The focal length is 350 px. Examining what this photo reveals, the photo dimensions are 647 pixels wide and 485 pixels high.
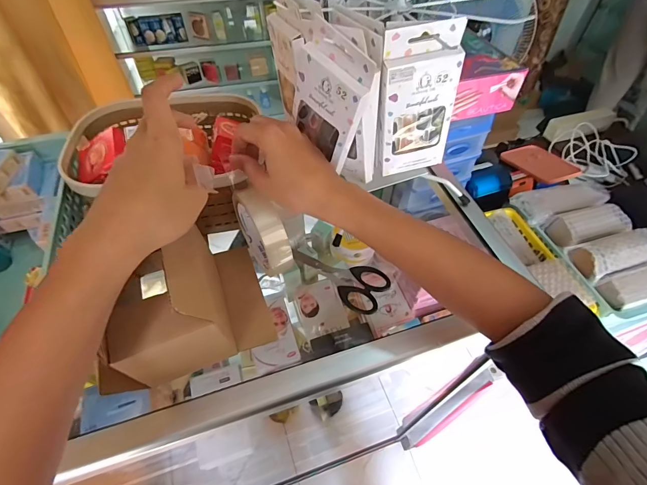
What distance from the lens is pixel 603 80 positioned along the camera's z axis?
75.36 inches

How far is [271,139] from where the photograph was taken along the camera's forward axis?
309mm

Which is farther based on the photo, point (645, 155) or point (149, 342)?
point (645, 155)

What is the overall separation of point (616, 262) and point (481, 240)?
29.9 centimetres

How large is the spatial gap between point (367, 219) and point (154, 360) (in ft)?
0.69

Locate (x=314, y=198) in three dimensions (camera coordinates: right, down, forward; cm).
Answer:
(-0.7, -3.9, 30.6)

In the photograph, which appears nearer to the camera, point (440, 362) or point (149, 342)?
point (149, 342)

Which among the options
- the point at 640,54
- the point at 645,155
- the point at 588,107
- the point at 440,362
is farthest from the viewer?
the point at 588,107

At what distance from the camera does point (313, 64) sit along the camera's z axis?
0.29 m

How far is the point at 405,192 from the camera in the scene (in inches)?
28.43

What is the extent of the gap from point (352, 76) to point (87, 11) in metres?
1.30

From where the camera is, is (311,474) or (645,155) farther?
(311,474)

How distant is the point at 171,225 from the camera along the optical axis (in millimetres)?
236

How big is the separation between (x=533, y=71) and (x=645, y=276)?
2.00m

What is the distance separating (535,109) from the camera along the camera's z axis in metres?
2.13

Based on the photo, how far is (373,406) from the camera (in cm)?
125.7

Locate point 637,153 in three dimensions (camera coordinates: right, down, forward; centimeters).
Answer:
(76.4, -21.7, 83.3)

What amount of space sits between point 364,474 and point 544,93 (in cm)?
240.9

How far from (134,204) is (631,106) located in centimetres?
268.3

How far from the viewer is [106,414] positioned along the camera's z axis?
1.384ft

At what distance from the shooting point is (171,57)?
1.60 m

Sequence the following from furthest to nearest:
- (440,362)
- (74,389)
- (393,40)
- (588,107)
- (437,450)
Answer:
(588,107) > (440,362) > (437,450) > (393,40) > (74,389)

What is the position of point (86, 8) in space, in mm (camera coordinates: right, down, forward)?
(-756, -749, 1135)
